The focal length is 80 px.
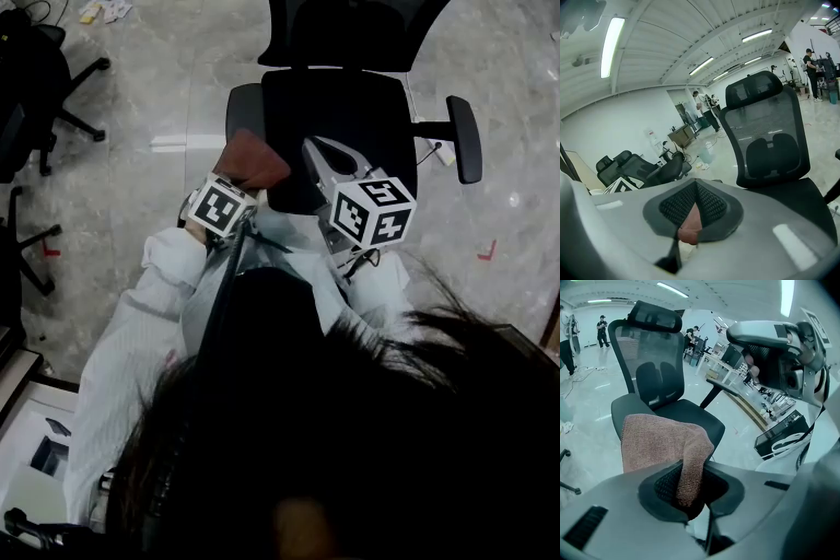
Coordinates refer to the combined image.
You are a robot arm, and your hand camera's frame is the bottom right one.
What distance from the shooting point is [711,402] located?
6.200ft

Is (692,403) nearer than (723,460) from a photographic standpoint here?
Yes

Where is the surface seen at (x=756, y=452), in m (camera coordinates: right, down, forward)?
(1.188, 0.672, 1.541)

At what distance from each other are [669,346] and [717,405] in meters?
1.64

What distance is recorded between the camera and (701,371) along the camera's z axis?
3.22 metres

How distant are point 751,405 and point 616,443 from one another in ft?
11.38

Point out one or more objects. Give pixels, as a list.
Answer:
- cloth [656,444]

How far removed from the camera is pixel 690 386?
6.318ft

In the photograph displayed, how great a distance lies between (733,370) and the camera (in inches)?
76.91

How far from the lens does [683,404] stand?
67.1 cm

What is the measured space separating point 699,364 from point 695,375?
370mm

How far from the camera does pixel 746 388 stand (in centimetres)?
406.0

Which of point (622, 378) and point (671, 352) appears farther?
point (622, 378)

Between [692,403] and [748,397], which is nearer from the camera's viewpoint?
[692,403]

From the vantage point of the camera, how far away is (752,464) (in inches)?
50.84

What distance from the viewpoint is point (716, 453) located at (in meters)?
1.12

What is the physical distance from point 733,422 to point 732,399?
1.14 metres

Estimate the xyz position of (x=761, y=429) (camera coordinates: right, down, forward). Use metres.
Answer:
(1.963, 0.313, 2.345)
